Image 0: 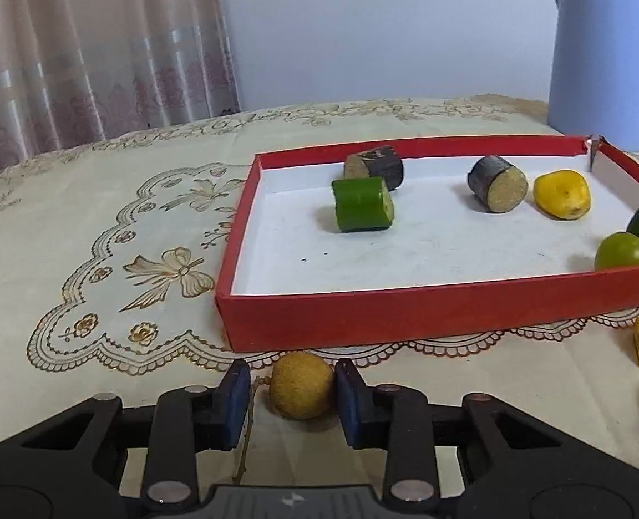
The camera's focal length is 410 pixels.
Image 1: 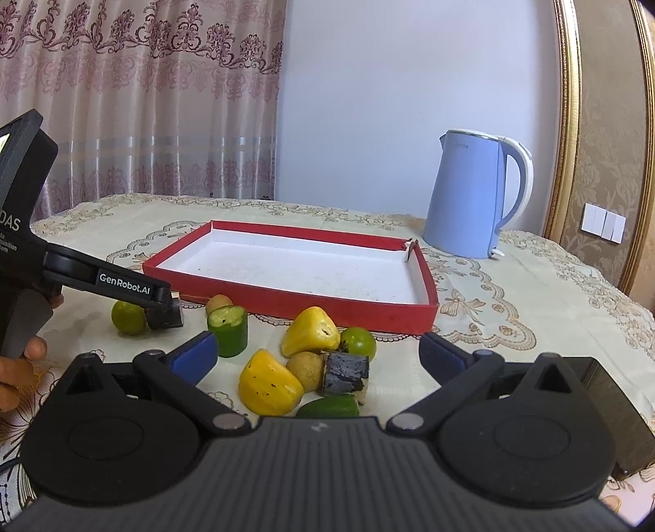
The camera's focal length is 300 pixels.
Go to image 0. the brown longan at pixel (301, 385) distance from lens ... 14 centimeters
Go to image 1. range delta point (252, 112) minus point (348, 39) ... 22 centimeters
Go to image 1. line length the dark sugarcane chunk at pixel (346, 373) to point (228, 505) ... 17 centimeters
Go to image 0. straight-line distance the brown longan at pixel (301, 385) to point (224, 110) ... 133 centimeters
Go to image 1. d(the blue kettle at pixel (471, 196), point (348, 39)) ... 107 centimeters
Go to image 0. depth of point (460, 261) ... 24 centimeters
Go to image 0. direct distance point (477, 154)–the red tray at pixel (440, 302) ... 21 centimeters
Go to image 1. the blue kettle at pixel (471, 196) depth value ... 49 centimeters
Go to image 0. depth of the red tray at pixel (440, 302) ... 17 centimeters
